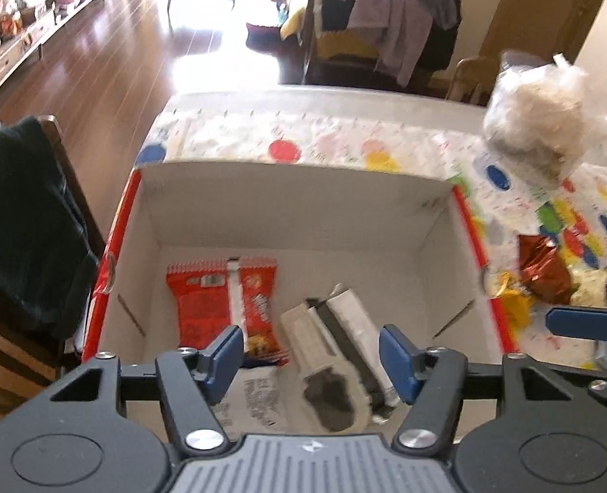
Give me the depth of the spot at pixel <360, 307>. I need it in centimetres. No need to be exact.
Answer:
I'd estimate 32 centimetres.
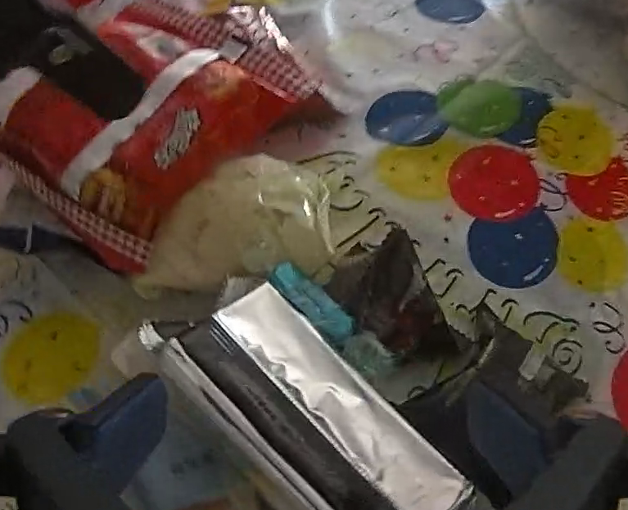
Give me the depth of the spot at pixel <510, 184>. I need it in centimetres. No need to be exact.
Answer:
I'd estimate 29 centimetres.
